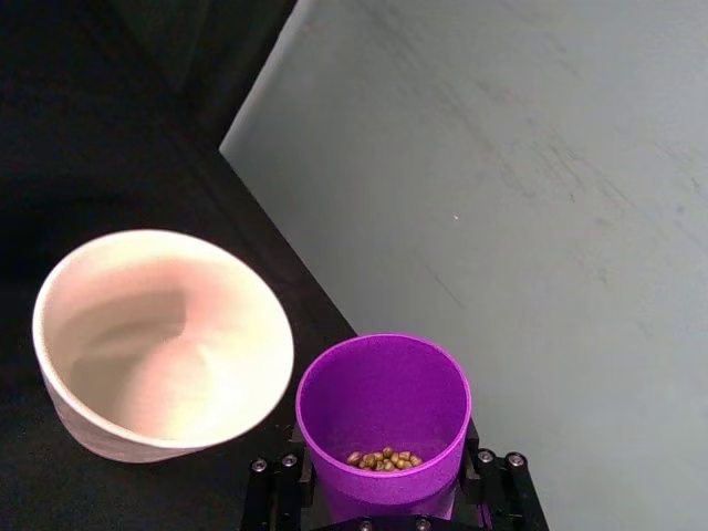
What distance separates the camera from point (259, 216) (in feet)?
1.47

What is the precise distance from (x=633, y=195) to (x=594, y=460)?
0.37 m

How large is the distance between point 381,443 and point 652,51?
0.55 meters

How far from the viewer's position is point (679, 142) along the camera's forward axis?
1.592 feet

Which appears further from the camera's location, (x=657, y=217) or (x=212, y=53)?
(x=212, y=53)

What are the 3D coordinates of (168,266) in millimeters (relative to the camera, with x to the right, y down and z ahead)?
(-117, 0, 276)

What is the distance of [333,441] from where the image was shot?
0.16 metres

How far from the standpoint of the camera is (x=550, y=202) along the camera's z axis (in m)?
0.57

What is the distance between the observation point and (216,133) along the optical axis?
82.6cm

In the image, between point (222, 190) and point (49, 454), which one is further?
point (222, 190)

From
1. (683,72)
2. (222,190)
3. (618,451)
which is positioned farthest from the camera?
(618,451)

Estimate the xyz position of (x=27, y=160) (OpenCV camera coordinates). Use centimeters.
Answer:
(-25.0, -8.1, 33.1)

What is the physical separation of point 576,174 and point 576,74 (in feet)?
0.39

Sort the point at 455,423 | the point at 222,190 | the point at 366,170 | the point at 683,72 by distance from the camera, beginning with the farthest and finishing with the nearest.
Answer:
1. the point at 366,170
2. the point at 683,72
3. the point at 222,190
4. the point at 455,423

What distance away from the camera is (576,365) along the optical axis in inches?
23.51

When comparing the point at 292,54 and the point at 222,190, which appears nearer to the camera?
the point at 222,190

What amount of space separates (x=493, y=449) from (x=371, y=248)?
0.39 m

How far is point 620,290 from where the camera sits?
1.799 feet

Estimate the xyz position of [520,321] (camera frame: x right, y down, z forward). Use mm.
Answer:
(242, 80, 629)

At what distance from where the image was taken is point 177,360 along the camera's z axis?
0.29 metres

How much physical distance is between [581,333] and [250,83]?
66.1cm

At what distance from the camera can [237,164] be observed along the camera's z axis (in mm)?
893

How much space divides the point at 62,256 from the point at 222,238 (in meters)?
0.13
